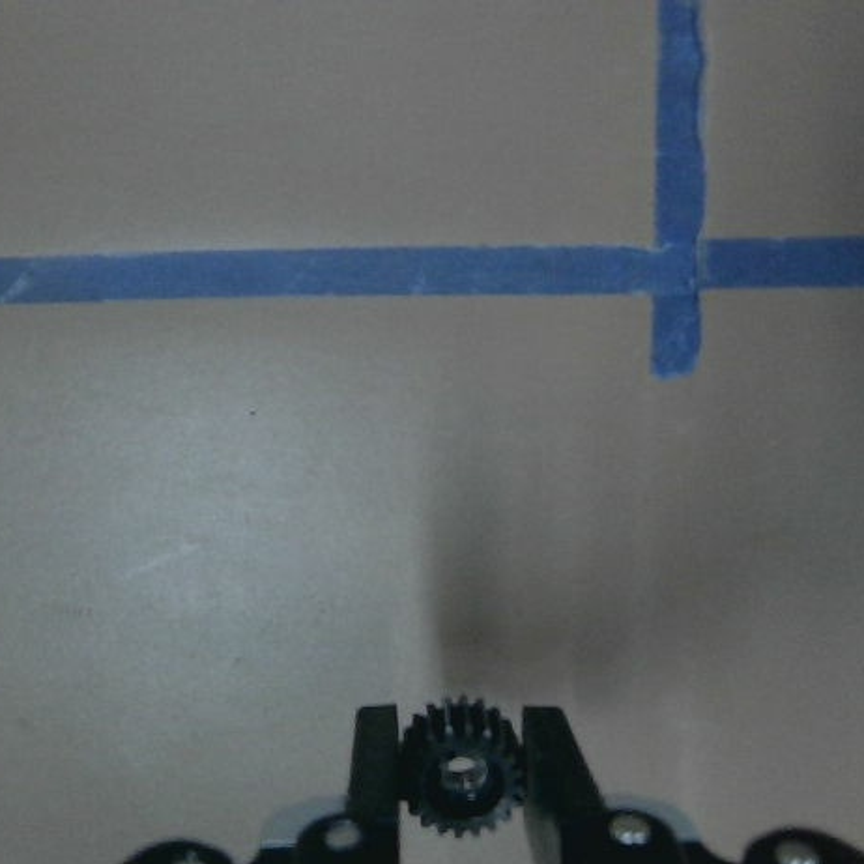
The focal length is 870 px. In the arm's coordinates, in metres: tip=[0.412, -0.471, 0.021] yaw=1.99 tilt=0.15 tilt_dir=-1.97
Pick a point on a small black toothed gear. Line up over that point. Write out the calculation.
Small black toothed gear: at (460, 752)
Going straight down, the gripper lands at: (460, 762)
Error right in the picture ≈ 0.001 m
Error up in the picture ≈ 0.005 m
Picture right, in the arm's axes = (cos(yaw), sin(yaw)) = (cos(1.99), sin(1.99)) = (-0.407, 0.913)
Picture up, in the arm's axes = (-sin(yaw), cos(yaw)) = (-0.913, -0.407)
Move = error right * picture right + error up * picture up = 0.001 * (-0.407, 0.913) + 0.005 * (-0.913, -0.407) = (-0.005, -0.001) m
New position = tip + move = (0.412, -0.471) + (-0.005, -0.001) = (0.407, -0.472) m
Distance to move = sqrt((-0.005)^2 + (-0.001)^2) = 0.005 m
Already lined up (within 0.02 m)? 0.005 < 0.02, so yes
